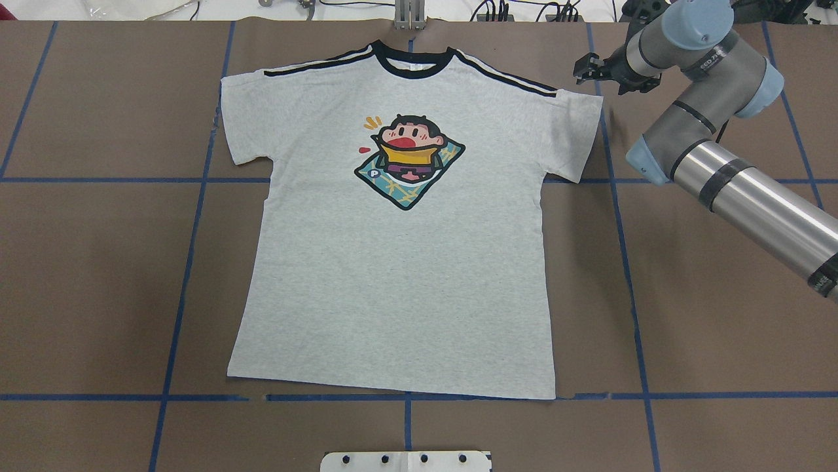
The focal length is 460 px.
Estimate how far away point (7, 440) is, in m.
0.723
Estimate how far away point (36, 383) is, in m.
0.757
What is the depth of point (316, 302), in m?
0.804
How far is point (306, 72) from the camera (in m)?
0.976
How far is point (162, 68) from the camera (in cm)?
98.6
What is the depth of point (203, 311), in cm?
80.1
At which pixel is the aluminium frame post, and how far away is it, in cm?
(409, 14), 99.0 cm
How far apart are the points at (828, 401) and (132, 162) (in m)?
1.326
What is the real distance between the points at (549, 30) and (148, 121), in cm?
88.4
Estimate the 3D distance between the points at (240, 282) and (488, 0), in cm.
90.2
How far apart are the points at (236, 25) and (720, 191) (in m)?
1.001
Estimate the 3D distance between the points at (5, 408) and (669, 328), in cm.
111.3
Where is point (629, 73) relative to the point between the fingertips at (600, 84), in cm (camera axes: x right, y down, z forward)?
-1.2, 3.2, -15.6
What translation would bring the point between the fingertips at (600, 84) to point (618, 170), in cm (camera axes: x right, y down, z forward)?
3.1, 17.5, -1.3
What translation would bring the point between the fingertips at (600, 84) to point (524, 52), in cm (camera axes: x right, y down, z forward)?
-13.2, -10.2, 9.4
